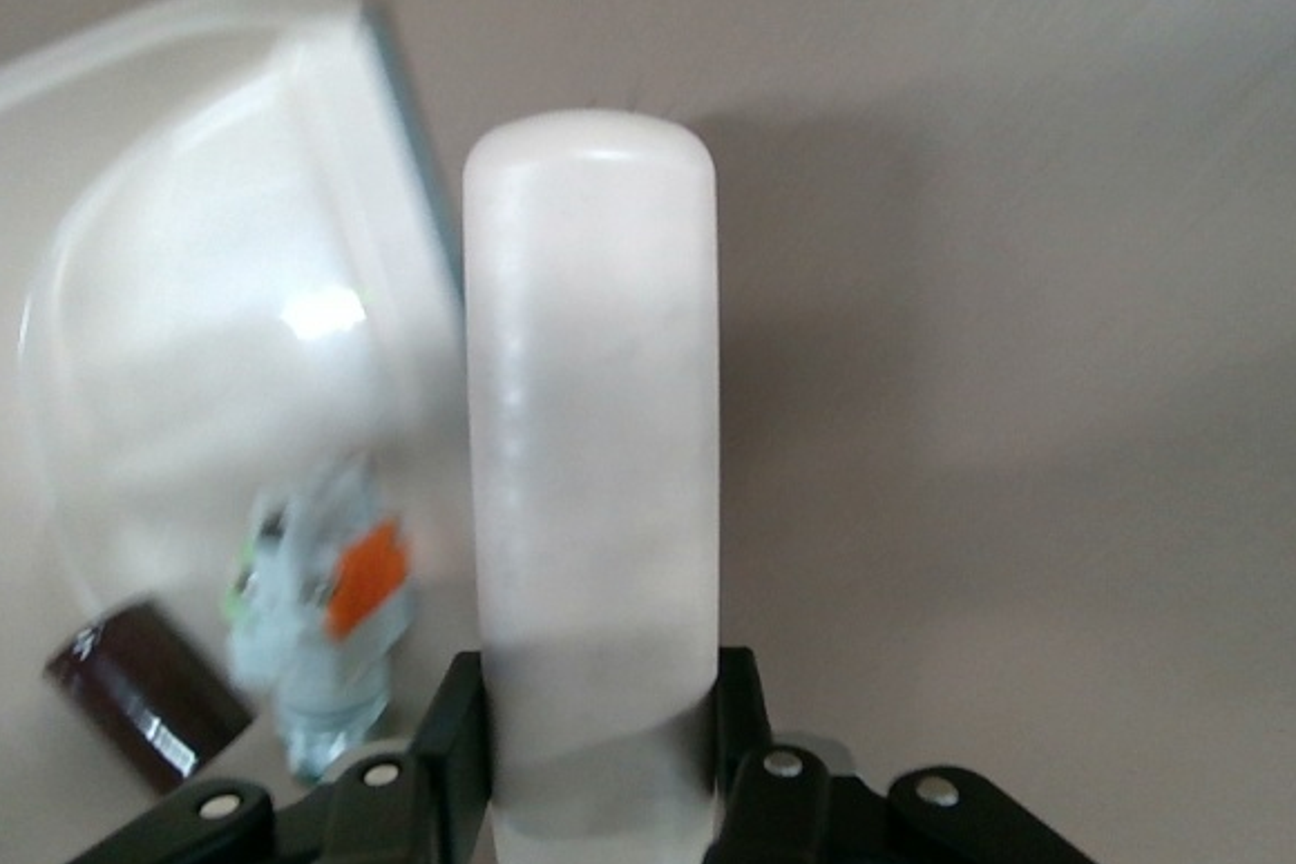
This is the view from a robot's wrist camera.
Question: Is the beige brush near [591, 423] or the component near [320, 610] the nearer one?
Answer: the beige brush

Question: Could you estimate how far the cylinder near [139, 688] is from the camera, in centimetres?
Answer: 25 cm

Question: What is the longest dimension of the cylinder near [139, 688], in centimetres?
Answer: 5 cm

